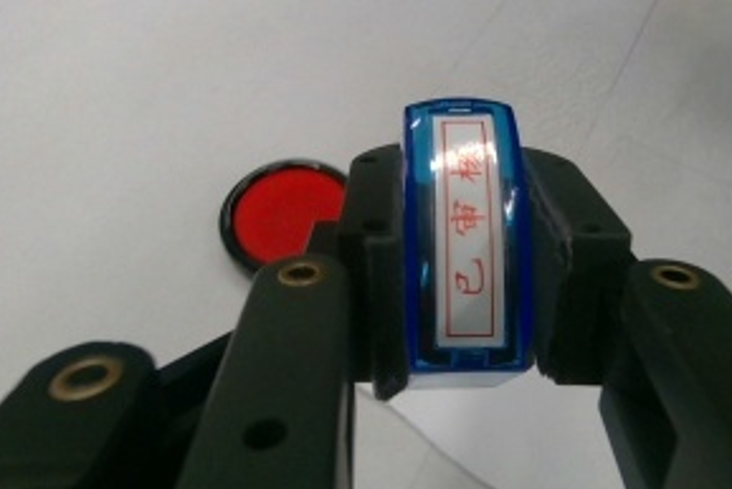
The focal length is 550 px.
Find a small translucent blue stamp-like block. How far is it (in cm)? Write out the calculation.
Pixel: (467, 188)
Edge pixels: (463, 99), (471, 382)
Size in pixels = √((471 - 463)² + (382 - 99)²) = 283 px
True size ≈ 5.6 cm
Distance from the camera = focal length × true size / size in pixels = 550 × 5.6 / 283 = 10.9 cm
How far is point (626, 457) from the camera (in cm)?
7.9
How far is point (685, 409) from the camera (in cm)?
6.1
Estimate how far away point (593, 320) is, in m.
0.089
